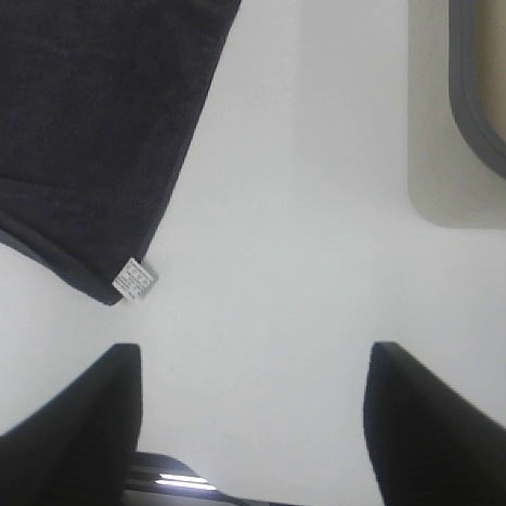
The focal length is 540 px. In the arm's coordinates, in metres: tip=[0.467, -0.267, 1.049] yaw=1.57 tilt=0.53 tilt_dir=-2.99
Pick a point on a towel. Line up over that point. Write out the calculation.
Towel: pixel (48, 120)
Where the gripper would land: (276, 344)
Offset right in the image: about -0.188 m
Offset up in the image: about 0.181 m
Image right, in the arm's axes = (cos(yaw), sin(yaw)) = (cos(1.57), sin(1.57)) = (0.001, 1.000)
Image up, in the arm's axes = (-sin(yaw), cos(yaw)) = (-1.000, 0.001)
Move = offset right * image right + offset up * image up = -0.188 * (0.001, 1.000) + 0.181 * (-1.000, 0.001) = (-0.181, -0.188) m
Goal = tip + move = (0.467, -0.267) + (-0.181, -0.188) = (0.286, -0.455) m
Length of the move = sqrt((-0.181)^2 + (-0.188)^2) = 0.261 m
Lined up to begin with (within 0.02 m)? 0.261 >= 0.02, so no
